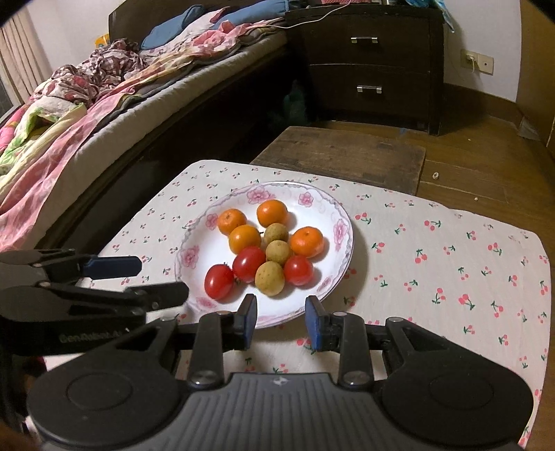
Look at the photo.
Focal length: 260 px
[INFO] measured depth of the spot at pixel <343, 211>: 26 cm
[INFO] camera depth of the spot at pixel <101, 149>: 35 cm
[INFO] the spot at pixel <199, 228> z-depth: 30 cm
[INFO] farther from viewpoint the spot at pixel <278, 277> vs the spot at pixel <330, 31>: The spot at pixel <330, 31>
[INFO] nearer the camera, the spot at pixel <123, 223> or the spot at pixel <413, 233>: The spot at pixel <413, 233>
